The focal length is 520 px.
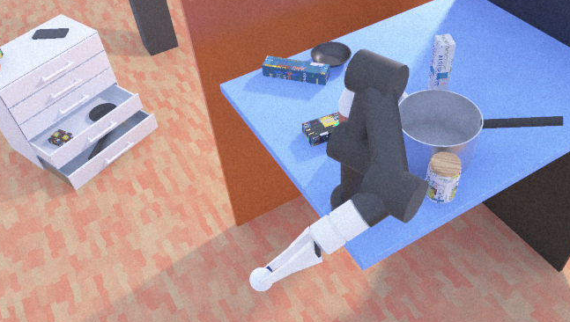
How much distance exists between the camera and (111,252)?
2218mm

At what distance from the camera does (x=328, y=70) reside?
148.0 centimetres

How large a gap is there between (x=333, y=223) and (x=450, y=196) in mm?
372

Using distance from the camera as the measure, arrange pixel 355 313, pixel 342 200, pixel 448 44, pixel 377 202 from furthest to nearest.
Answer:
pixel 355 313, pixel 448 44, pixel 342 200, pixel 377 202

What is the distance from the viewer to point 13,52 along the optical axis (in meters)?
2.423

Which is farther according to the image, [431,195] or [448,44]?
[448,44]

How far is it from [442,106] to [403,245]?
1.278 ft

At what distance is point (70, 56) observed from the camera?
7.965 feet

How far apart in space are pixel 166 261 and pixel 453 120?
1.366 metres

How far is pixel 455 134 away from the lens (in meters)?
1.303

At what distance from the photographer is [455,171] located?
3.565ft

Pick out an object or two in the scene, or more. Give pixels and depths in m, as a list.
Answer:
- jar (443, 177): 1.097 m
- bowl (331, 54): 1.579 m
- box (296, 70): 1.479 m
- pot (449, 127): 1.318 m

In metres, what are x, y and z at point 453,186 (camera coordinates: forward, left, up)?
(1.115, -0.367, -0.055)

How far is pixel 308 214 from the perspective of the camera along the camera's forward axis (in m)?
2.271

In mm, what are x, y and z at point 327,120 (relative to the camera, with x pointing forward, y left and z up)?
(1338, -110, 104)

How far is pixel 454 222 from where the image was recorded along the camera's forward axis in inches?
85.78

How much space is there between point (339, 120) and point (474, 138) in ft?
1.028

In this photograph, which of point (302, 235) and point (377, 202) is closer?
point (377, 202)
